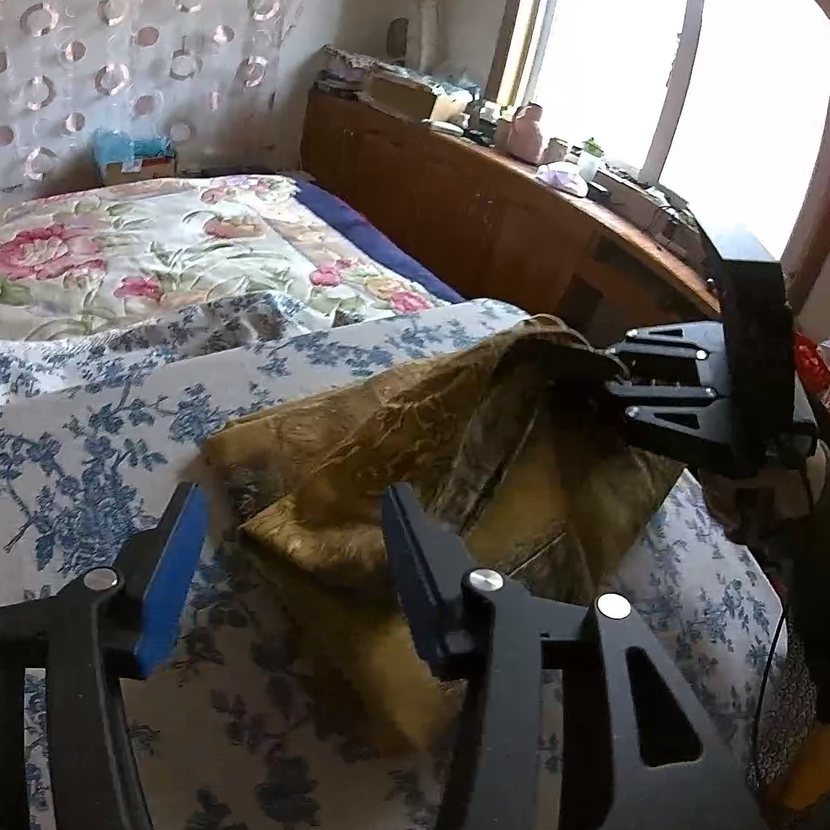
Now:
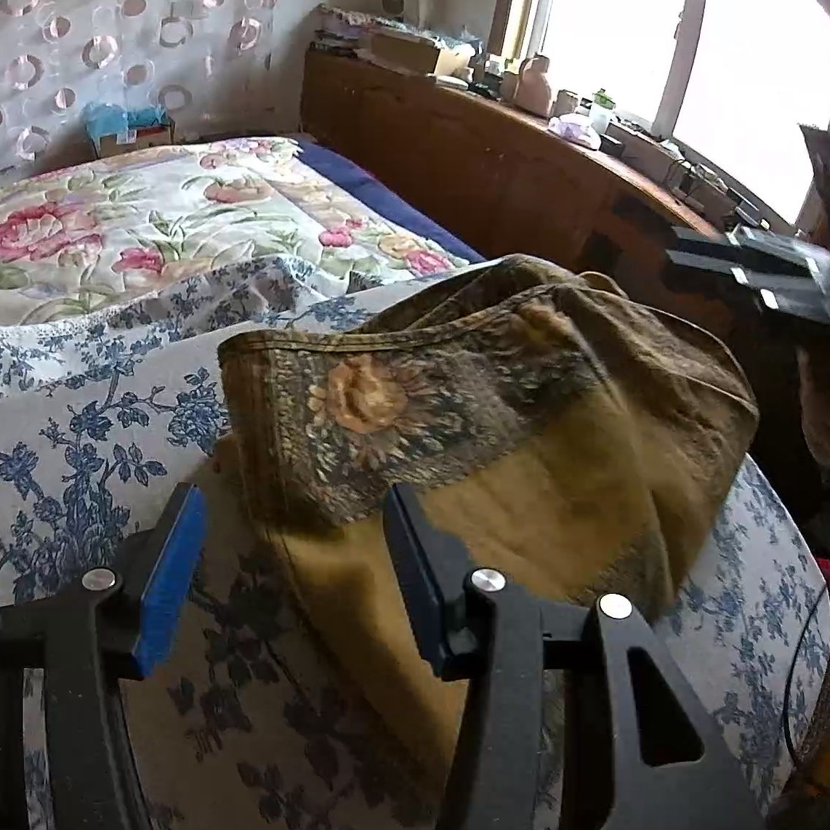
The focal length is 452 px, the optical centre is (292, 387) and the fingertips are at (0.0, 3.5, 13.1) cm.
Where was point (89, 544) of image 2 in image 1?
[102, 512]
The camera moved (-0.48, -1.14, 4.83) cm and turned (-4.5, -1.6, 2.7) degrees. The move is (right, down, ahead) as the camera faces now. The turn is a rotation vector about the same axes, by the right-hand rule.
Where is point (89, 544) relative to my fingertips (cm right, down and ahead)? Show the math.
Same point in image 1: (102, 512)
Lens distortion: significant, but it mostly cancels in the depth
Without the rotation = (102, 512) rotated by (4.5, 1.6, -2.7) degrees = (125, 482)
Parallax in y = 482 − 544 = -62 px
Pixels from centre = 482 − 387 = 95 px
Depth = (focal length × move down − pixels from centre × move ahead) ÷ parallax = (452 × (-1.14) − 95 × 4.83) ÷ (-62) = (-515.28 − 458.85) ÷ (-62) = -974.13 ÷ (-62) = 15.7 cm
Right of the camera ≈ -8.0 cm
Down from the camera ≈ 6.2 cm
Offset = (right, down, depth) − fingertips = (-8.0, 6.2, 15.7) − (0.0, 3.5, 13.1) = (-8.0, 2.7, 2.6) cm
Between the fingers? no
